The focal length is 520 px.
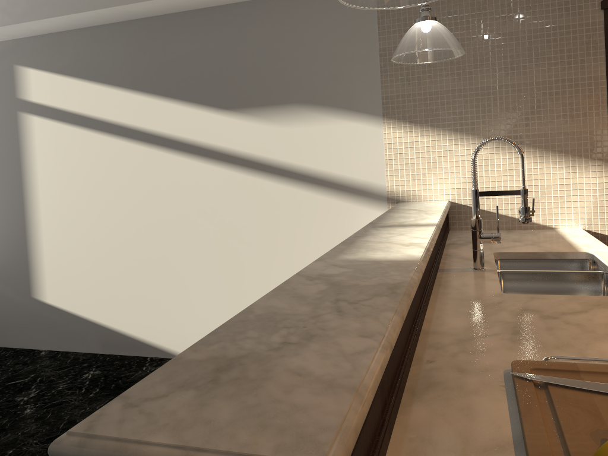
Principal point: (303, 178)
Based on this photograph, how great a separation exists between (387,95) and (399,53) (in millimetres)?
1048

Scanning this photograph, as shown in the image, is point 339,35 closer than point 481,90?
No

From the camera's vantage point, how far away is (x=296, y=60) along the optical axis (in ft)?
11.3

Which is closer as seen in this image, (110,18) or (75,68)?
(110,18)

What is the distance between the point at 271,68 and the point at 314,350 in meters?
2.90

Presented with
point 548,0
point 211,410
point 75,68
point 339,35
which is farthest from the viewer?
point 75,68

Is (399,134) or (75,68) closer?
(399,134)

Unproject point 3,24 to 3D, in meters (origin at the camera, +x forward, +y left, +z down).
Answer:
(3.79, 2.17, -1.11)

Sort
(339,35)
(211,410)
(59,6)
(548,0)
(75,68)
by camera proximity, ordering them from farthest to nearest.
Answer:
(75,68)
(59,6)
(339,35)
(548,0)
(211,410)

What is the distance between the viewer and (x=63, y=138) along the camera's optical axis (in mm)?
4055

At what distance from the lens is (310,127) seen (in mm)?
3443

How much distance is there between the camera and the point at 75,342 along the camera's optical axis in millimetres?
4111

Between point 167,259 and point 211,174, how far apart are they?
0.73 metres

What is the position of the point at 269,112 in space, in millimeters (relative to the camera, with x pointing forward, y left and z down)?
(3526, 230, -444)

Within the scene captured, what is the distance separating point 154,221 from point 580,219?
110 inches

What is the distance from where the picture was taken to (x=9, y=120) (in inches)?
166

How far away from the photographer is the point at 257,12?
11.5 feet

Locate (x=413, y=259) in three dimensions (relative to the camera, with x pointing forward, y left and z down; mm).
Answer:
(1452, -303, 224)

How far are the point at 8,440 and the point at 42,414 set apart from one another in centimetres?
29

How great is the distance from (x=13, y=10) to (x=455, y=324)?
3.77 metres

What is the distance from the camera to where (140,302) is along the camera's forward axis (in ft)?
12.8

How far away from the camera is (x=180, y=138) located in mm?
3741

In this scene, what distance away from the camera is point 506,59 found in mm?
3060
